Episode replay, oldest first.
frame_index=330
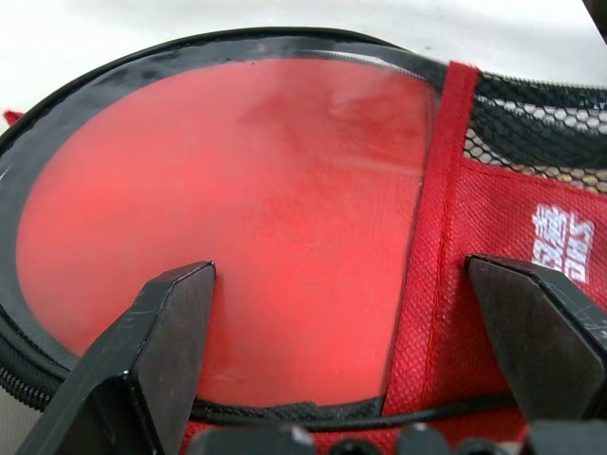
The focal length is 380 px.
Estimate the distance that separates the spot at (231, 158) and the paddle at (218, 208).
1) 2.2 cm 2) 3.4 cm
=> 1
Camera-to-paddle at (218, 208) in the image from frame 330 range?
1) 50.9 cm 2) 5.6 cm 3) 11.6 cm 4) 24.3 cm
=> 3
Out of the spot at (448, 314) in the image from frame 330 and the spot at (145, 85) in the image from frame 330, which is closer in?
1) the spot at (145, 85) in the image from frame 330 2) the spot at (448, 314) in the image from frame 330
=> 2
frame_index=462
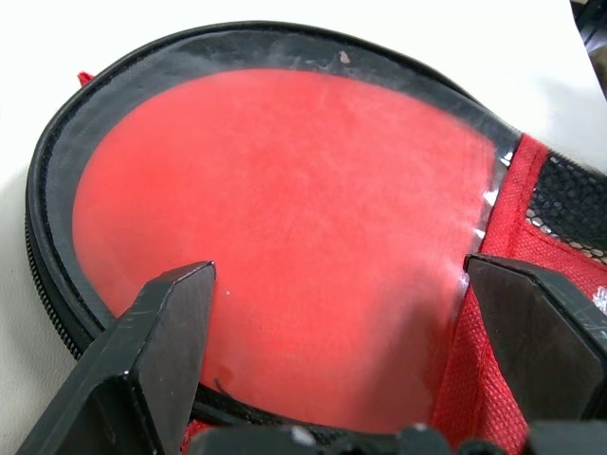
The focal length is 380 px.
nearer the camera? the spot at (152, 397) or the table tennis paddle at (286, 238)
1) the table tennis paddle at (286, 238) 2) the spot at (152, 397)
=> 2
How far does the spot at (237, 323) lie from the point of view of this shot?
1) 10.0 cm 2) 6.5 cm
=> 1
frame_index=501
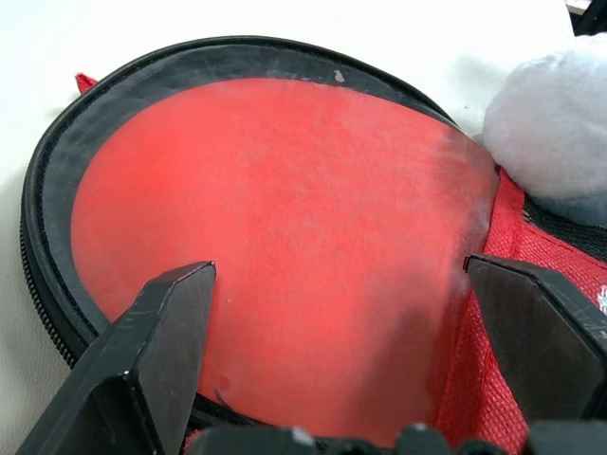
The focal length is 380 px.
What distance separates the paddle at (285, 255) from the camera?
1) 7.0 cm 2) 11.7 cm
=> 2
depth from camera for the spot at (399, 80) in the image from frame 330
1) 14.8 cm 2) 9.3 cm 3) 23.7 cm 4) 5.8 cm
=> 1
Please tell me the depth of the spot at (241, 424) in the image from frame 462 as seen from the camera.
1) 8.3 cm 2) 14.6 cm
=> 1
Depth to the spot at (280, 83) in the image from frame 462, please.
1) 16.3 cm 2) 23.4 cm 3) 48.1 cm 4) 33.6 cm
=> 1
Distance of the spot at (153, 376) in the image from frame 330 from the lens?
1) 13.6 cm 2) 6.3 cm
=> 2
